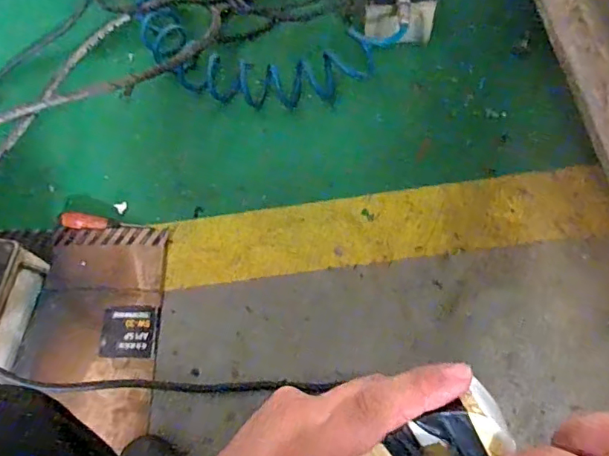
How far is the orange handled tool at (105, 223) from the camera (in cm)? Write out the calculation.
Opposite edges: (61, 226), (146, 227)
Real span across the view ≈ 15.4 cm
Span in pixels = √((146 - 61)² + (227 - 226)²) = 85 px
Focal length ≈ 510 px
Distance = focal length · real span / span in pixels = 510 · 15.4 / 85 = 92.4 cm
